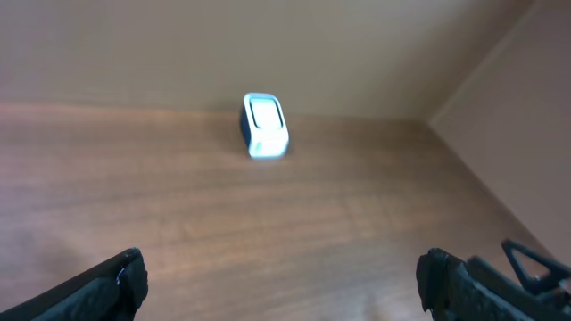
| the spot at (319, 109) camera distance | 825 millimetres |
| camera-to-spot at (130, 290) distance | 87 millimetres |
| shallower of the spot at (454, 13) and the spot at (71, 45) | The spot at (71, 45) |
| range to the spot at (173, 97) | 634 millimetres |
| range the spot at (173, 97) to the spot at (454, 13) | 712 millimetres |
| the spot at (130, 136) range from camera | 560 millimetres |
